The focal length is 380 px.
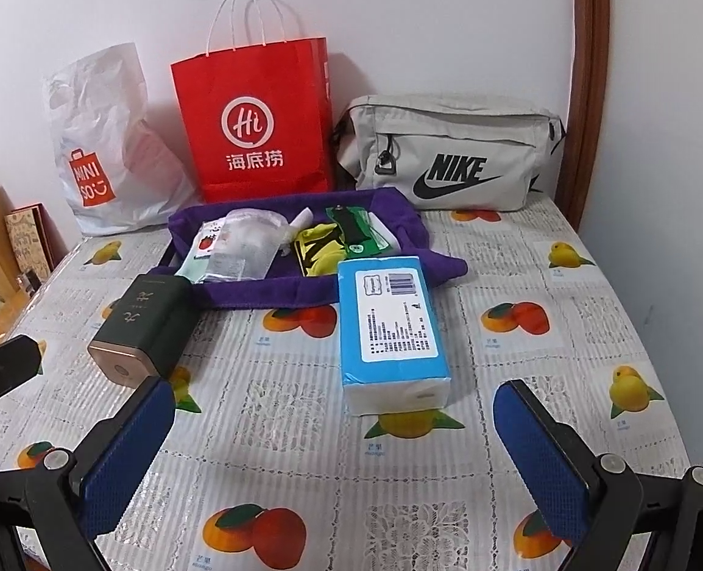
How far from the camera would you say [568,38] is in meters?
0.51

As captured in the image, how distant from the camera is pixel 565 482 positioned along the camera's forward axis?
0.07 metres

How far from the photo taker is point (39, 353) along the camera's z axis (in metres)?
0.12

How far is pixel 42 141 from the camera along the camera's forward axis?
2.019 ft

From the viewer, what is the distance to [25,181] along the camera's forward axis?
675 millimetres

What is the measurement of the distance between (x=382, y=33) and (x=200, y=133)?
35.3cm

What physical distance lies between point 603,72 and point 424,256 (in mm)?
530

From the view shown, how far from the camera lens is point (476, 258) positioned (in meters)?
0.50

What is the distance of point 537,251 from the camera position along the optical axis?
19.67 inches

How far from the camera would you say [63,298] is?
0.46 metres

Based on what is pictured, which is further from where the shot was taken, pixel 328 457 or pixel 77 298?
pixel 77 298

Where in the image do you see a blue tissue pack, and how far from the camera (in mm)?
(392,331), 324 mm

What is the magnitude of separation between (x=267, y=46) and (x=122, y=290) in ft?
1.35

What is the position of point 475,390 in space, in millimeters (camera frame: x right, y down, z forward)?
(119, 101, 336)

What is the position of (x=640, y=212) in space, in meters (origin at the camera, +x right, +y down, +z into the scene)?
(0.494, -0.118, 0.490)

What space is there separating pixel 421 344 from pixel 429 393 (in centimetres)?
4.2

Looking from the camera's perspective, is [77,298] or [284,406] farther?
[77,298]

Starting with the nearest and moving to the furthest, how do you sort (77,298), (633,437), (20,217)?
1. (633,437)
2. (77,298)
3. (20,217)
